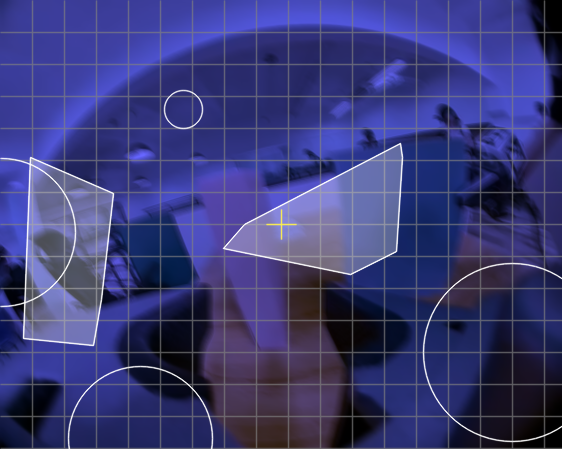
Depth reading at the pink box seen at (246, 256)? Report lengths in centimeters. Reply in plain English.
I'd say 20.5 cm.
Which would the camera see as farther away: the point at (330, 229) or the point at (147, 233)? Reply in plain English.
Looks like the point at (147, 233).
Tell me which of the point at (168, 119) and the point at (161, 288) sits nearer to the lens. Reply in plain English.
The point at (161, 288) is closer.
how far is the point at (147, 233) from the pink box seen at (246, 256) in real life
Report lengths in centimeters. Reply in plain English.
It comes to 123.7 cm.
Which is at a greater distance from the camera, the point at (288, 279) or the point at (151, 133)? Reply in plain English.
the point at (151, 133)
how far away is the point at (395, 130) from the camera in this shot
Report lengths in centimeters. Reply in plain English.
The camera is 409.8 cm from the point at (395, 130).
